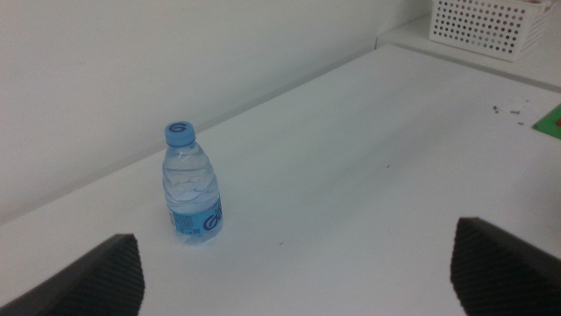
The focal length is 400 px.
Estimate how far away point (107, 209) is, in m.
0.58
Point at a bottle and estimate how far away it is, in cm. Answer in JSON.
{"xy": [191, 191], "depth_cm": 46.6}
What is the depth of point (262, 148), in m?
0.69
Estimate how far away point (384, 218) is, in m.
0.55
